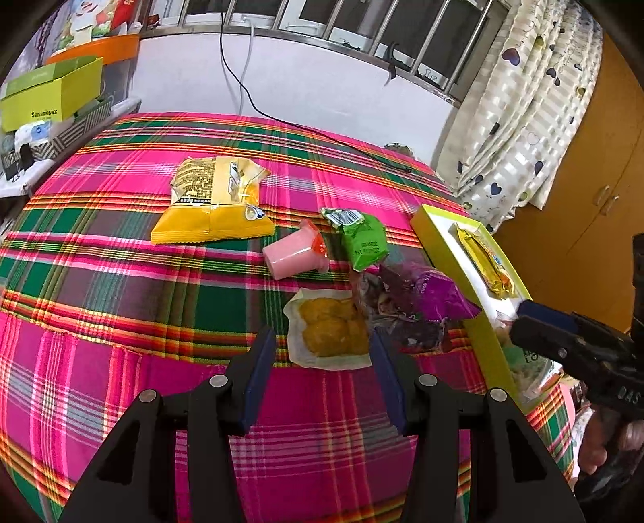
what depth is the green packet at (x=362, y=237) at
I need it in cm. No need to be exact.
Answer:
Approximately 21 centimeters.
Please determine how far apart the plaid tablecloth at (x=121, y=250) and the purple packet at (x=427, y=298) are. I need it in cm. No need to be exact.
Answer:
Approximately 25 centimeters.
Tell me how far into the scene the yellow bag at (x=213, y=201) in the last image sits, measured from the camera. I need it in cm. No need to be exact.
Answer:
Approximately 17 centimeters.
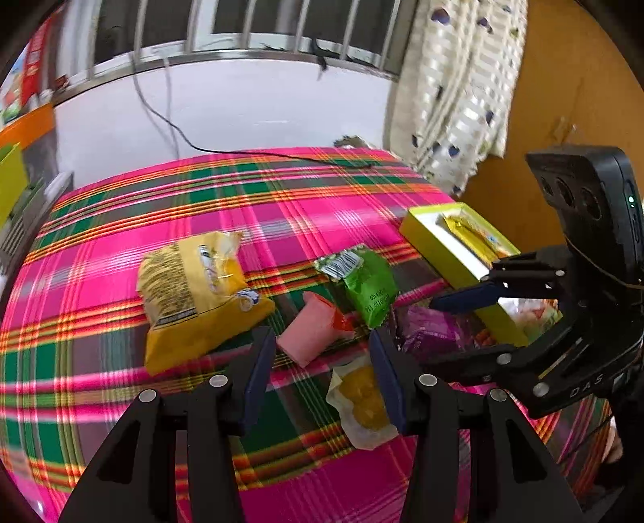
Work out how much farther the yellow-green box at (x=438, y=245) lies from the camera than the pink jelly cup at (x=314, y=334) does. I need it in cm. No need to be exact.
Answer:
Approximately 9 centimeters.
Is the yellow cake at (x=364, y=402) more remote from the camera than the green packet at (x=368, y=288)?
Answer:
No.
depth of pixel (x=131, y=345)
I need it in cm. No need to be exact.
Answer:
Approximately 15 centimeters.
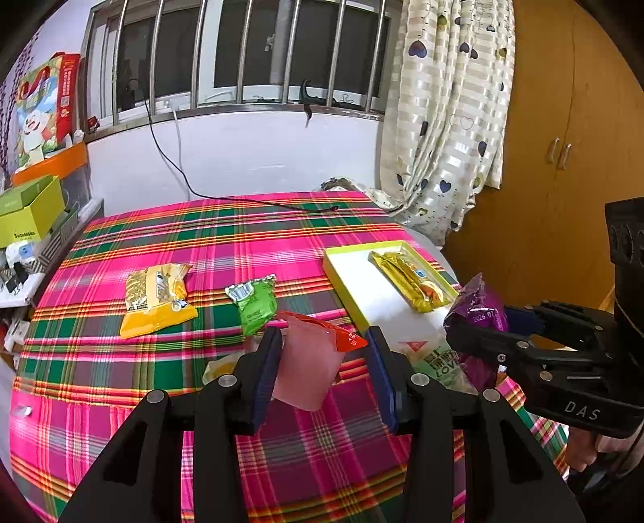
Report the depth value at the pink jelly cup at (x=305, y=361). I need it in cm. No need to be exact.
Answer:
Approximately 11 centimeters.
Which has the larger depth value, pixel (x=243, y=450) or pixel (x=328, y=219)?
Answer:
Pixel (x=328, y=219).
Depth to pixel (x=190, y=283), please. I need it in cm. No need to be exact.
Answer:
Approximately 32 centimeters.
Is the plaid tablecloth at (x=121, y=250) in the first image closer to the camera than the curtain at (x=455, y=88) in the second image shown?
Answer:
Yes.
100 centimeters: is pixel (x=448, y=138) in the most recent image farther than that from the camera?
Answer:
No.
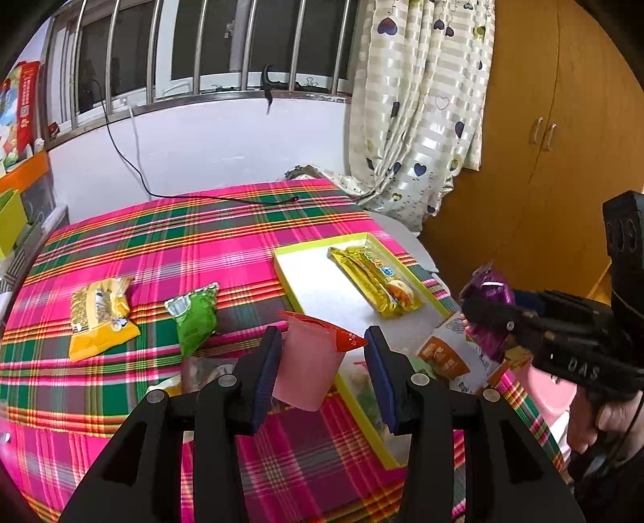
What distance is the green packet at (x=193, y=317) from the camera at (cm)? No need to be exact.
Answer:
Approximately 22 centimeters.
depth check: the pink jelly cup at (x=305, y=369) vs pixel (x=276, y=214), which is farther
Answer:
Pixel (x=276, y=214).
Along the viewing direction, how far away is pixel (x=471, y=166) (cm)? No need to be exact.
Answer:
Approximately 77 centimeters.
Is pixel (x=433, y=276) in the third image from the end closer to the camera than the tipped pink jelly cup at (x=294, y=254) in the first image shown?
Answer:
No.
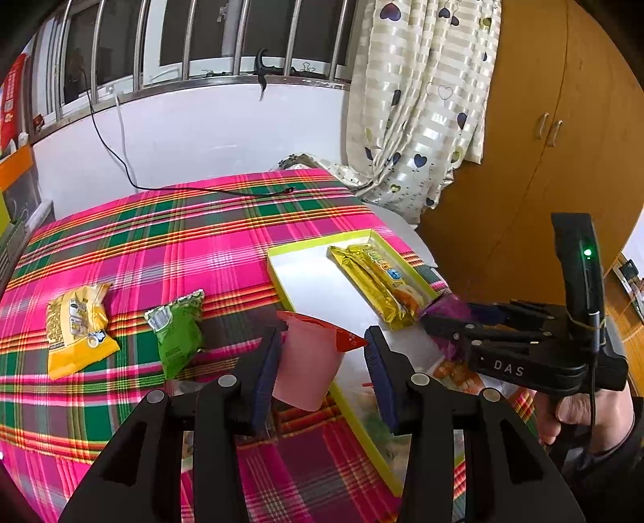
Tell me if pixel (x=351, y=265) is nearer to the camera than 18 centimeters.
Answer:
No.
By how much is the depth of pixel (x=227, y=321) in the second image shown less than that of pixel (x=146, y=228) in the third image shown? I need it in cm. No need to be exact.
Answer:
27 centimeters.
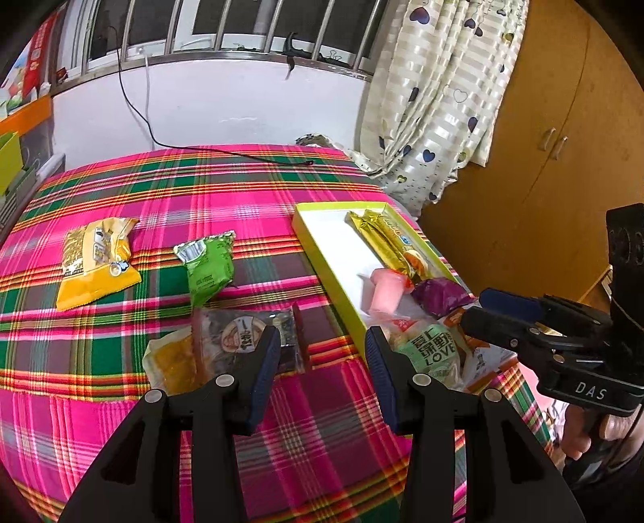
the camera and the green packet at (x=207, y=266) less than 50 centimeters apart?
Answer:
Yes.
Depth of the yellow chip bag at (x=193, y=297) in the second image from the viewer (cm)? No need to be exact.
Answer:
Approximately 14 centimeters.
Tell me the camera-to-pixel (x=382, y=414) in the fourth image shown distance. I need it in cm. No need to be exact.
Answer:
Approximately 8 centimeters.
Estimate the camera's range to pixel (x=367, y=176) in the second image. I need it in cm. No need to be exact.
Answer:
Approximately 43 centimeters.
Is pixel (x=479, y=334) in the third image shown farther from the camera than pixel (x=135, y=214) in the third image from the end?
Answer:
No.
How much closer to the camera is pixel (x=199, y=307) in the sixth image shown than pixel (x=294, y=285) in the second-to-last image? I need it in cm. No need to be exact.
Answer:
9 centimeters.
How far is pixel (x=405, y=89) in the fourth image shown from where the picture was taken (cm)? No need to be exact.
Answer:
Approximately 57 centimeters.
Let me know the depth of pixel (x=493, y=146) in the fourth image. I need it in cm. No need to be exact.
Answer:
Approximately 66 centimeters.
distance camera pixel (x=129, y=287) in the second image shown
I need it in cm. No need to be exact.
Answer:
Approximately 18 centimeters.
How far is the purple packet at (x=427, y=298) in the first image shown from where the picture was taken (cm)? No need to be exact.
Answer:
Approximately 16 centimeters.
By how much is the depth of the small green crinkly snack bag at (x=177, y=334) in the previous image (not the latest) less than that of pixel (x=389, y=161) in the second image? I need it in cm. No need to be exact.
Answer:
33 centimeters.
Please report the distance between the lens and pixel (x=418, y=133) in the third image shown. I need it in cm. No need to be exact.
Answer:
Approximately 69 centimeters.
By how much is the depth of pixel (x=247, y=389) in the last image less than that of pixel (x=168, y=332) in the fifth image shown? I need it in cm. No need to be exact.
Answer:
11 centimeters.
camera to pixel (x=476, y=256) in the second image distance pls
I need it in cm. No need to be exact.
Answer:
Approximately 30 centimeters.
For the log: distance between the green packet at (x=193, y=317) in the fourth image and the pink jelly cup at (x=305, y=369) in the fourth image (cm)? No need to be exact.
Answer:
Approximately 16 centimeters.
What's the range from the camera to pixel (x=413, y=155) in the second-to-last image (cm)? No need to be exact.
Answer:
Approximately 72 centimeters.
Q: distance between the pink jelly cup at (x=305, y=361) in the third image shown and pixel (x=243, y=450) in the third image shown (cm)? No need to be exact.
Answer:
Approximately 15 centimeters.
